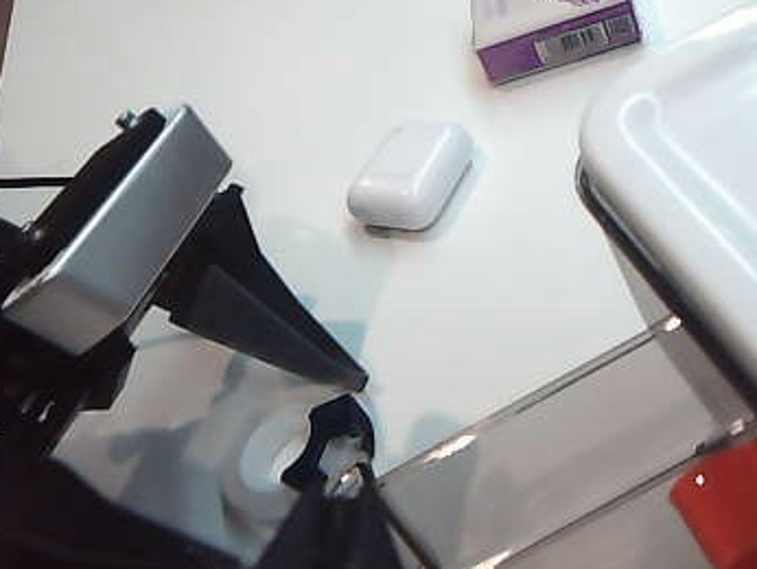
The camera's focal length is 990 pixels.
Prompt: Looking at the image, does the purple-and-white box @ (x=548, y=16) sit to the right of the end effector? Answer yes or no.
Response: Yes

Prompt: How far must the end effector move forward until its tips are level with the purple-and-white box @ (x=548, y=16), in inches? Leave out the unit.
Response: 13.9

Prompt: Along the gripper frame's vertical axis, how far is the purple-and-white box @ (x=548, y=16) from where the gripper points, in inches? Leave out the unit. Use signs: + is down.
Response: 4.2

